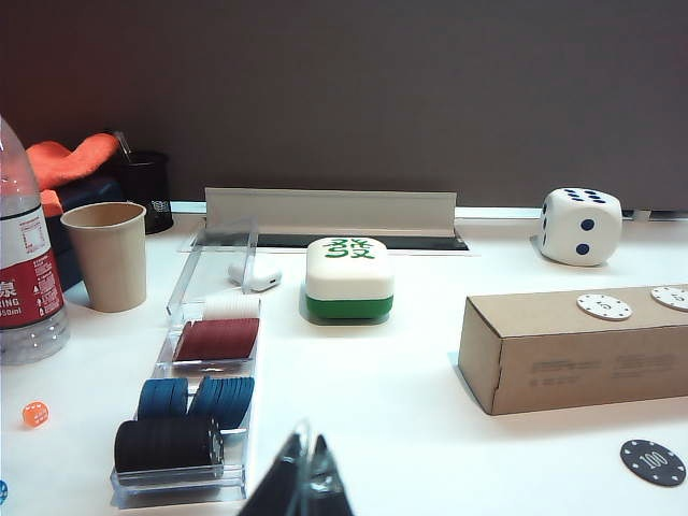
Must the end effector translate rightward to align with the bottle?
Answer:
no
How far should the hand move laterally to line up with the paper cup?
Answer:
left 8.9in
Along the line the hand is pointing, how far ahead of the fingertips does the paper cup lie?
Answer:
13.3in
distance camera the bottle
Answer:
15.0in
